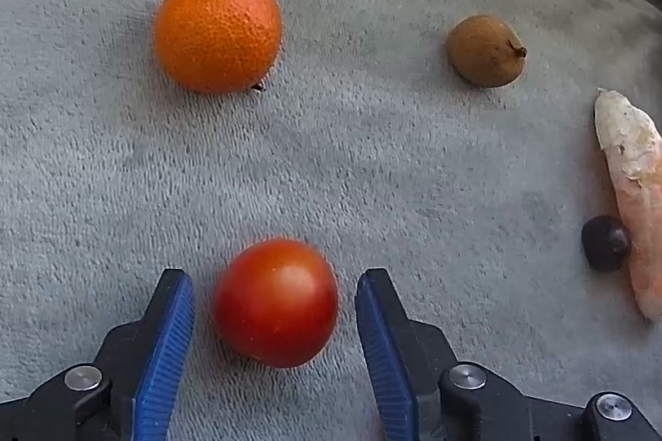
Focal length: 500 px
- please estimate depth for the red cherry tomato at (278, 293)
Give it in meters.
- 0.112 meters.
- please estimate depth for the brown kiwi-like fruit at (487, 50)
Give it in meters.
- 0.168 meters.
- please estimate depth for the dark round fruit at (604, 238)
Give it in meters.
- 0.165 meters.
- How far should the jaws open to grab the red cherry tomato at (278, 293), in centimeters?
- 3.0 centimeters.
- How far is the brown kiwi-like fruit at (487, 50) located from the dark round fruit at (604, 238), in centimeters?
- 8.8 centimeters.
